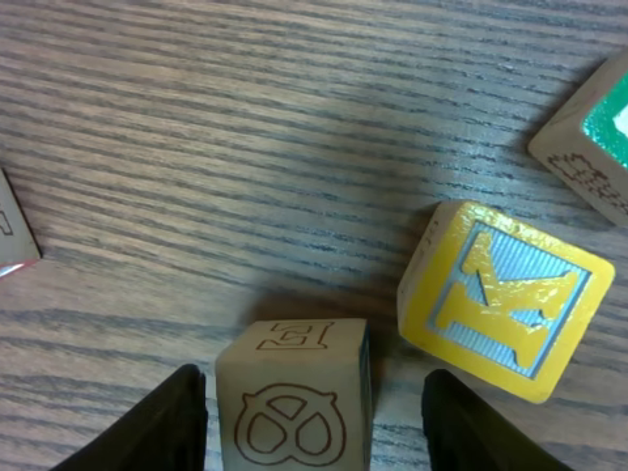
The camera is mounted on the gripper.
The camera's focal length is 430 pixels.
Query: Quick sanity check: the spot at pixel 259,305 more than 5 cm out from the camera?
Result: yes
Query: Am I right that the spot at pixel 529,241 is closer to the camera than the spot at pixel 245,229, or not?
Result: yes
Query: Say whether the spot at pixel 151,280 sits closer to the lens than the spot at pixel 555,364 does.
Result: no
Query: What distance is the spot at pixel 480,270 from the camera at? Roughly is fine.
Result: Approximately 8 cm.
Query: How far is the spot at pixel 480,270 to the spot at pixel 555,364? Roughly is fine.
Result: Best guess: 2 cm.
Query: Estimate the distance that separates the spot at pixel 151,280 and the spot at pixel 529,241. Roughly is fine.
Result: ~10 cm
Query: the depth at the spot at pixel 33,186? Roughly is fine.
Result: 13 cm or so.
